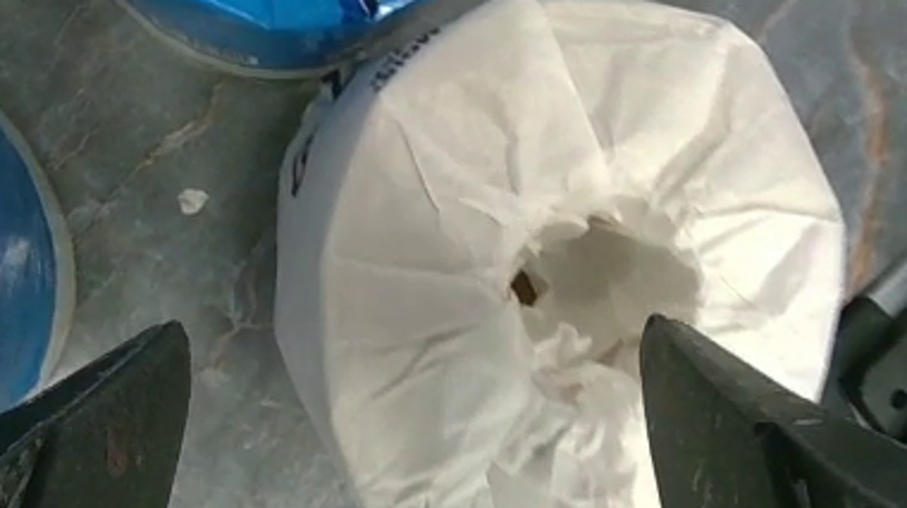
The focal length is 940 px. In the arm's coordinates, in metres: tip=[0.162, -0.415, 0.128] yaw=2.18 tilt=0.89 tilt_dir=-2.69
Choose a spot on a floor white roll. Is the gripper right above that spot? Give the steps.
Floor white roll: at (457, 373)
Where the gripper would land: (408, 343)
Error right in the picture ≈ 0.008 m
Error up in the picture ≈ -0.006 m
Picture right, in the arm's axes = (cos(yaw), sin(yaw)) = (cos(2.18), sin(2.18)) = (-0.572, 0.820)
Picture up, in the arm's axes = (-sin(yaw), cos(yaw)) = (-0.820, -0.572)
Move = error right * picture right + error up * picture up = 0.008 * (-0.572, 0.820) + (-0.006) * (-0.820, -0.572) = (0.000, 0.010) m
New position = tip + move = (0.162, -0.415) + (0.000, 0.010) = (0.162, -0.405) m
Distance to move = sqrt(0.000^2 + 0.010^2) = 0.010 m
Lined up (within 0.02 m)? 0.010 < 0.02, so yes
